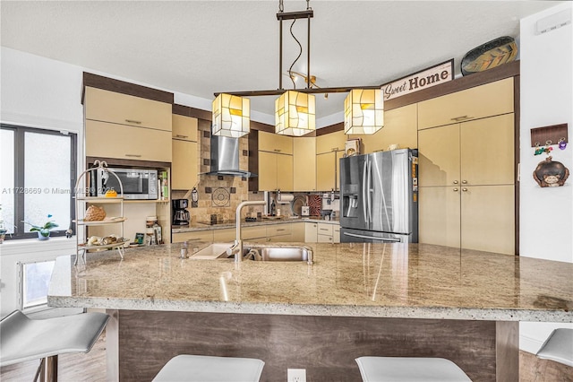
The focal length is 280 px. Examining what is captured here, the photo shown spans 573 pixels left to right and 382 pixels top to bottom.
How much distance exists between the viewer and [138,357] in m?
1.27

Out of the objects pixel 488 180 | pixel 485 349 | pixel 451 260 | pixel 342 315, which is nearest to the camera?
pixel 342 315

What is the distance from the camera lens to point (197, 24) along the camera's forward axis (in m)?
2.26

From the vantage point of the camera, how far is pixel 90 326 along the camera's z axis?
1.15 meters

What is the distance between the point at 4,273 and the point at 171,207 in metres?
1.49

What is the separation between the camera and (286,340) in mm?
1256

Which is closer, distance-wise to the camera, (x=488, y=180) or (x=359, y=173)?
(x=488, y=180)

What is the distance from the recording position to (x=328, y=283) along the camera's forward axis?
1.14 meters

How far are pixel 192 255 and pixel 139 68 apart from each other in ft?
7.65

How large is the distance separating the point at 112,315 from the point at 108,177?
1.87 m

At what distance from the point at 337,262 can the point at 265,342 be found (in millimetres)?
528

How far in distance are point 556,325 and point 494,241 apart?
704 millimetres

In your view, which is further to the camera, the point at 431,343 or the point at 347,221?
the point at 347,221

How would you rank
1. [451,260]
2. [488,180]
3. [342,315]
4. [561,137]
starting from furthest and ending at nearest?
[488,180] → [561,137] → [451,260] → [342,315]

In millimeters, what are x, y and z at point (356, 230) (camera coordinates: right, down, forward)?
(855, 474, 3408)

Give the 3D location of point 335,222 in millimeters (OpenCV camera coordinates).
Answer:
(681, 443, 3908)

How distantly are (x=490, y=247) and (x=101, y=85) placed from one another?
393cm

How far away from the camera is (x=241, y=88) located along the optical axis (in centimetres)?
350

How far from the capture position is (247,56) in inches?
109

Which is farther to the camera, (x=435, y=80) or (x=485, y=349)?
(x=435, y=80)

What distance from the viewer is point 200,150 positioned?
3859mm

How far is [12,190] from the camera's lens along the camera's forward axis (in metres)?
2.65

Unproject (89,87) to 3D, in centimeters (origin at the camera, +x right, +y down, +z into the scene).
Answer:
(-187, -98, 266)
